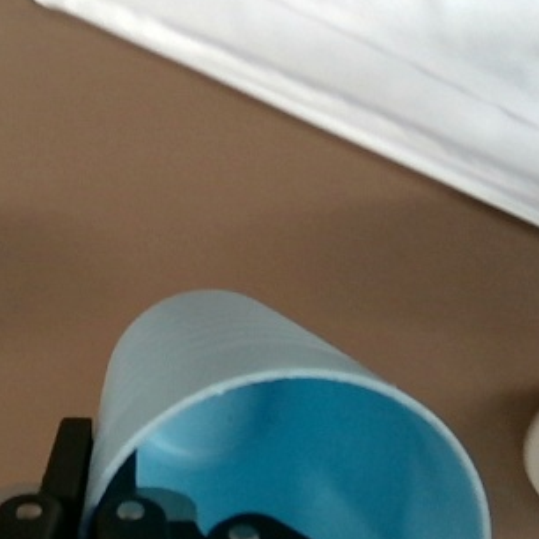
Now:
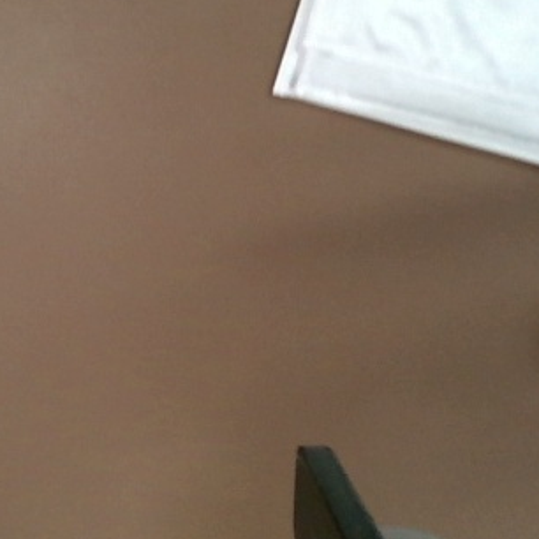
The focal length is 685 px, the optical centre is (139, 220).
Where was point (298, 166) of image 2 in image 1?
[68, 138]
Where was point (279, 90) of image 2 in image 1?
out of view
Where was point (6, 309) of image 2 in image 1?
out of view
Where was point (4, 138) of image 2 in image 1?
out of view
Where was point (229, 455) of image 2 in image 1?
out of view
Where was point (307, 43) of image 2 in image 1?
out of view
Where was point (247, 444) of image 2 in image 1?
out of view
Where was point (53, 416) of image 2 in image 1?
out of view
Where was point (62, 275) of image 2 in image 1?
out of view
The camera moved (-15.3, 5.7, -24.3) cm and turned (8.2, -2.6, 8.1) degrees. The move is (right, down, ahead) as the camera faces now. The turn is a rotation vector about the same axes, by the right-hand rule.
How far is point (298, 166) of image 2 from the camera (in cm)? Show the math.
In image 1: (68, 138)
Lens distortion: small
Without the rotation = (68, 138) rotated by (-8.2, 2.6, -8.1) degrees = (96, 245)
Disparity in x = 96 − 298 = -202 px
Pixels from centre = 96 − 139 = -43 px
Depth = (focal length × move right − pixels from centre × move ahead) ÷ disparity = (685 × (-15.3) − (-43) × (-24.3)) ÷ (-202) = (-10480.5 − 1044.9) ÷ (-202) = -11525.4 ÷ (-202) = 57.1 cm
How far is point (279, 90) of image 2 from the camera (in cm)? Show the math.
In image 1: out of view, so can't triangulate
Depth by eye ≈ 55.4 cm
